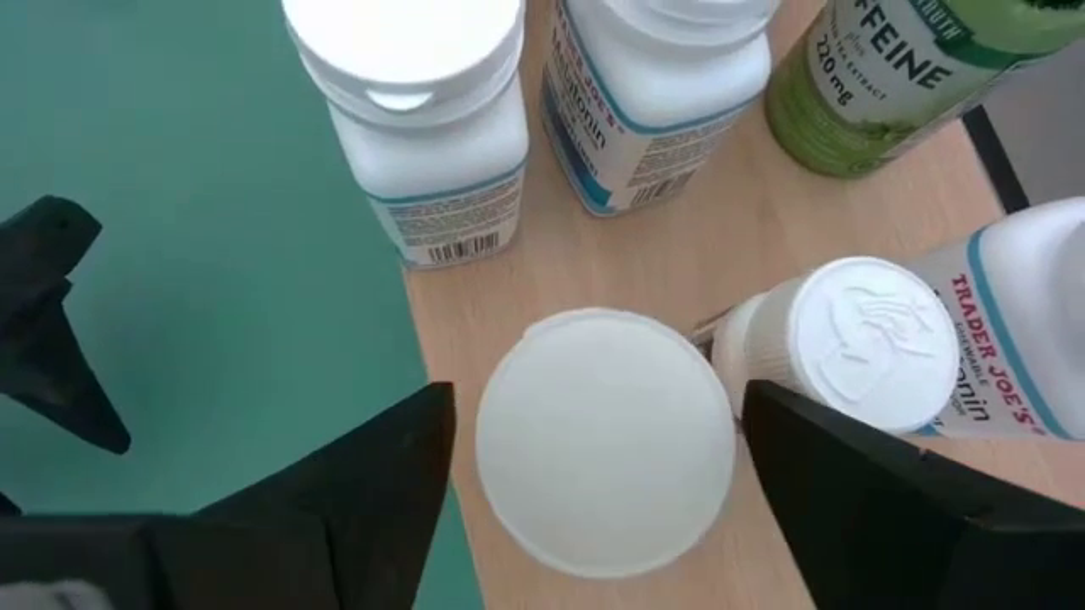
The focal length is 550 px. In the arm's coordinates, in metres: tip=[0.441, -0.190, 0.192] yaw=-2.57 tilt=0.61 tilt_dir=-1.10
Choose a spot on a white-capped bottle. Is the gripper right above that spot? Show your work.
White-capped bottle: pixel (606, 434)
Where the gripper would land: (597, 400)
Offset right in the image: about -0.001 m
Offset up in the image: about -0.008 m
Image right, in the arm's axes = (cos(yaw), sin(yaw)) = (cos(-2.57), sin(-2.57)) = (-0.841, -0.541)
Image up, in the arm's axes = (-sin(yaw), cos(yaw)) = (0.541, -0.841)
Move = offset right * image right + offset up * image up = -0.001 * (-0.841, -0.541) + (-0.008) * (0.541, -0.841) = (-0.003, 0.007) m
New position = tip + move = (0.441, -0.190) + (-0.003, 0.007) = (0.438, -0.183) m
Distance to move = sqrt((-0.003)^2 + 0.007^2) = 0.008 m
Lined up (within 0.02 m)? 0.008 < 0.02, so yes
